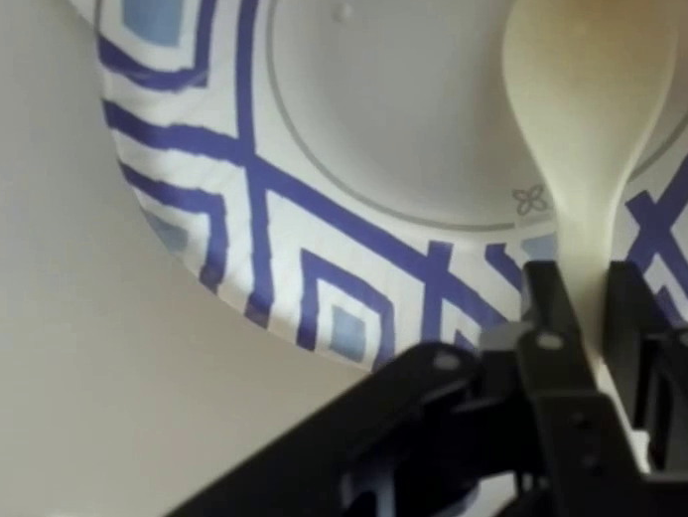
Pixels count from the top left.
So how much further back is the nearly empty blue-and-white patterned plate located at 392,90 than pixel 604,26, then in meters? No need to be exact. 0.02 metres
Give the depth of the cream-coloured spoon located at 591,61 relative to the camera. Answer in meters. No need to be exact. 0.16 metres
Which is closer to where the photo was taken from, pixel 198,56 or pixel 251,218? Pixel 198,56
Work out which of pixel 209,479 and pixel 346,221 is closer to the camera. Pixel 346,221
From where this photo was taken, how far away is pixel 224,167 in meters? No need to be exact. 0.17 metres
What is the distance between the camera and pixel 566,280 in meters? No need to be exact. 0.16 metres
